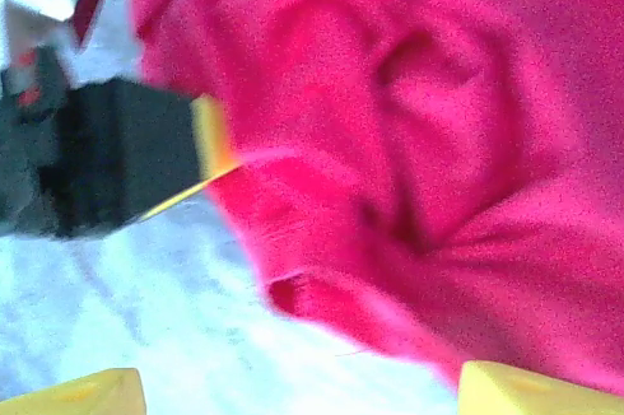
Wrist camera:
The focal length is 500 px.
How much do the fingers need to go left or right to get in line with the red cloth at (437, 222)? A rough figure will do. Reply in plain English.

Just about 0.05 m to the right.

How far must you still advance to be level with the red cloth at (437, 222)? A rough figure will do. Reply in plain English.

0.10 m more.

